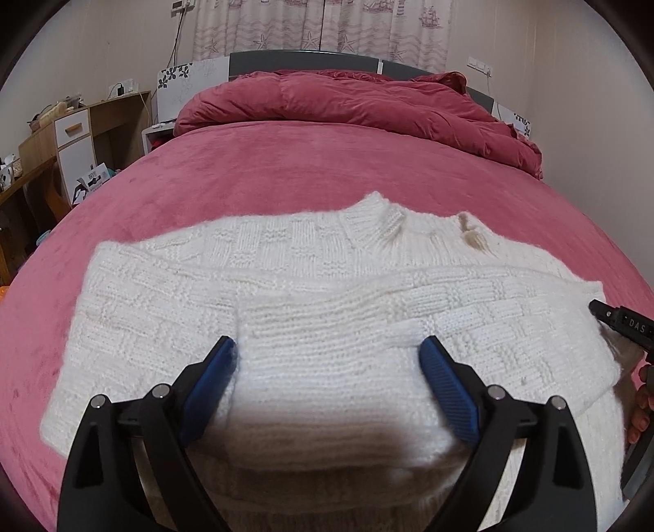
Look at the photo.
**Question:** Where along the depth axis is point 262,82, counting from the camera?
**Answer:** I'd say 68.5 centimetres.

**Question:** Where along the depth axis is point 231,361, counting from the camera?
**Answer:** I'd say 9.7 centimetres.

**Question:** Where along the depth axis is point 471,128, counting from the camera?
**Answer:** I'd say 80.0 centimetres.

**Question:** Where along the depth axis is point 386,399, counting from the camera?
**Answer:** I'd say 8.8 centimetres.

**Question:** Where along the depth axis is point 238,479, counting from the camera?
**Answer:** I'd say 6.7 centimetres.

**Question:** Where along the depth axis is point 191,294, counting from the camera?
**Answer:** I'd say 12.6 centimetres.

